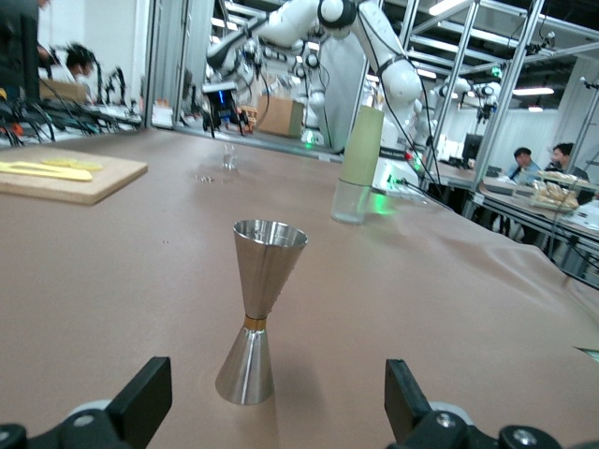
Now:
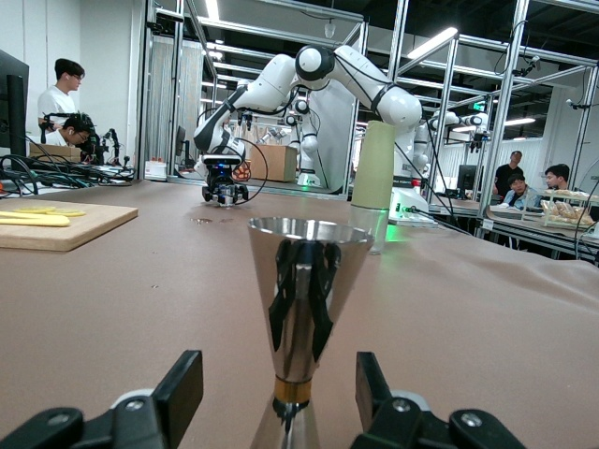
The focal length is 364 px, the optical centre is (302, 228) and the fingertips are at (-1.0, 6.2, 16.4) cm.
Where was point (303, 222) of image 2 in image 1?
[269, 223]
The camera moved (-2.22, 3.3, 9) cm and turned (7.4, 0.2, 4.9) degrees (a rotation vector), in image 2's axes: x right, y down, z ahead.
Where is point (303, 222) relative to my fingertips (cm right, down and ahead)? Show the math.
Match in image 1: (269, 223)
Lens distortion: small
With the camera's turn undone = (269, 223) rotated by (-7.4, -0.2, -4.9) degrees = (269, 273)
Parallax in y = 273 − 222 = 51 px
Pixels from centre = 273 − 228 = 45 px
Depth = (focal length × move down − pixels from centre × move ahead) / parallax = (364 × 3.3 − 45 × 9) / 51 = (1201.2 − 405) / 51 = 796.2 / 51 = 15.6 cm
Right of the camera = (x − centre x) × depth / focal length = (303 − 302) × 15.6 / 364 = 0.0 cm
Down from the camera = (y − centre y) × depth / focal length = (222 − 228) × 15.6 / 364 = -0.3 cm
From the fingertips = (right, down, depth) − fingertips = (0.0, -0.3, 15.6) − (-1.0, 6.2, 16.4) = (1.0, -6.5, -0.8) cm
Between the fingers? no
